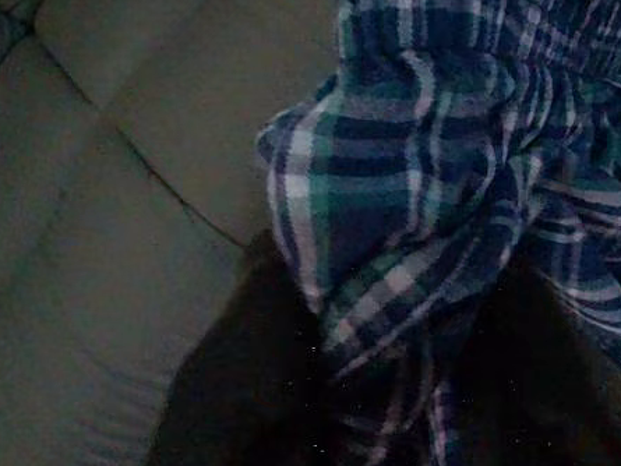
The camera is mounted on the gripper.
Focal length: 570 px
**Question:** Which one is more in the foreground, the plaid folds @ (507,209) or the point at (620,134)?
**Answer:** the plaid folds @ (507,209)

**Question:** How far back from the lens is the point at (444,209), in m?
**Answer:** 0.06 m

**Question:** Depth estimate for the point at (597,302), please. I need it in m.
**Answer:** 0.09 m

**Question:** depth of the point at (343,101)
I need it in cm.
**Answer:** 7 cm

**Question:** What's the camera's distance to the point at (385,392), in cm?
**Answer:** 7 cm

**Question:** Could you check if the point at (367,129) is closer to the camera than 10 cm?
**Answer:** yes

